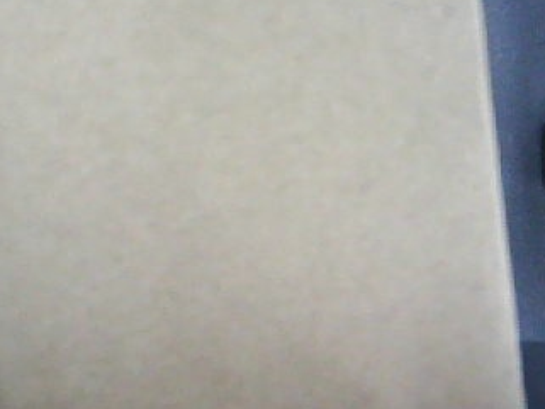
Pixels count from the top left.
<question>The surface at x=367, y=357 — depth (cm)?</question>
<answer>7.1 centimeters</answer>
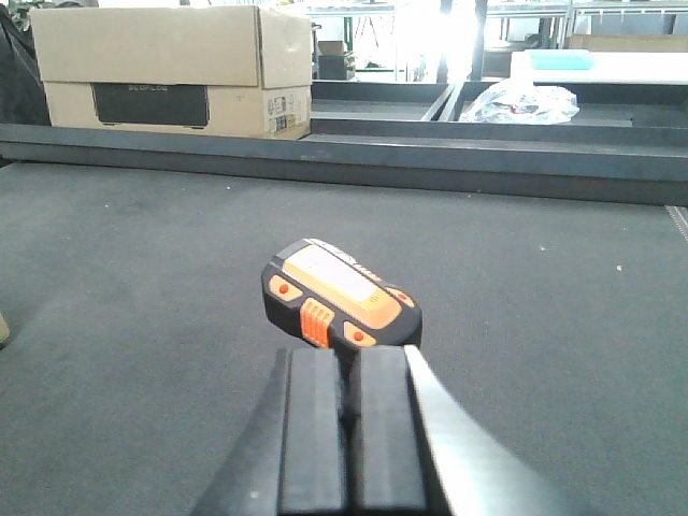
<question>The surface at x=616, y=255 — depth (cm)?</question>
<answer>69.9 centimeters</answer>
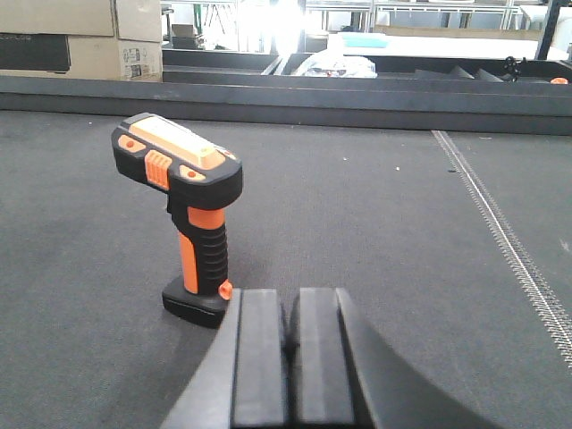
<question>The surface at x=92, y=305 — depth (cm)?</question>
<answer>44.3 centimeters</answer>
